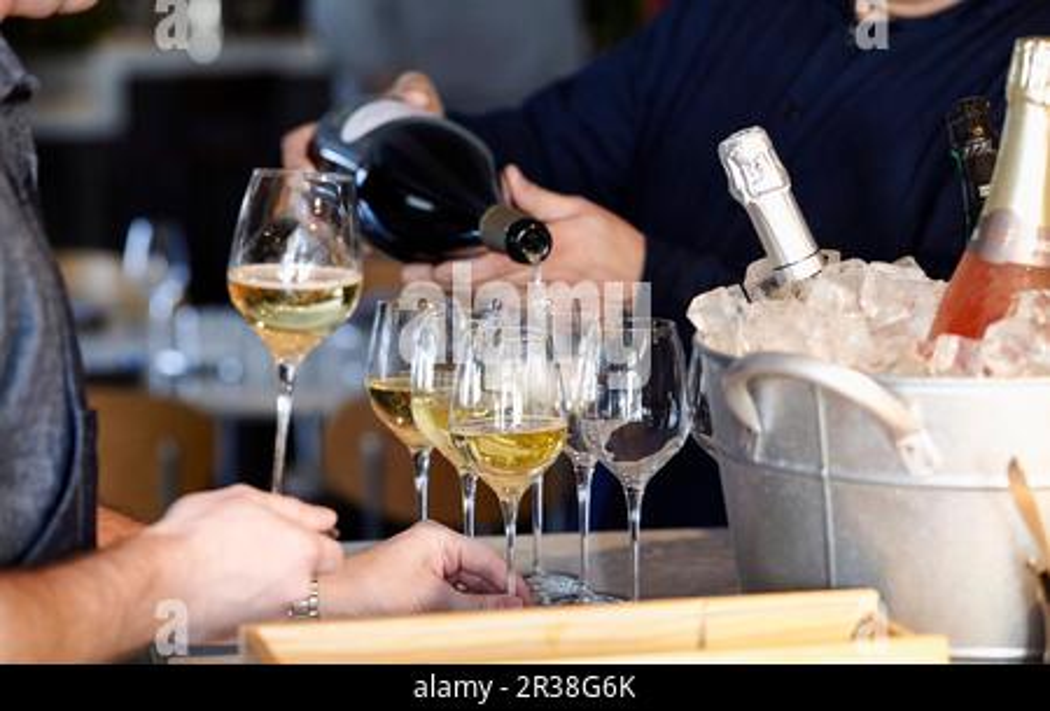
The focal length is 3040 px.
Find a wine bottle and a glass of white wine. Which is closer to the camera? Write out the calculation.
Wine bottle: at (425, 185), depth ≈ 224.9 cm
Glass of white wine: at (295, 271), depth ≈ 190.0 cm
Comparison: 190.0 < 224.9
Closer to the camera: glass of white wine
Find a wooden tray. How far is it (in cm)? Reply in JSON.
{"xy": [614, 632], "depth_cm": 154.7}
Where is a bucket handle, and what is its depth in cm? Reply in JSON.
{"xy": [843, 388], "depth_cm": 158.1}
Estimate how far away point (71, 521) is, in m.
1.601
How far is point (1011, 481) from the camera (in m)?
1.612
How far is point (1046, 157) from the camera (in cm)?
168.2
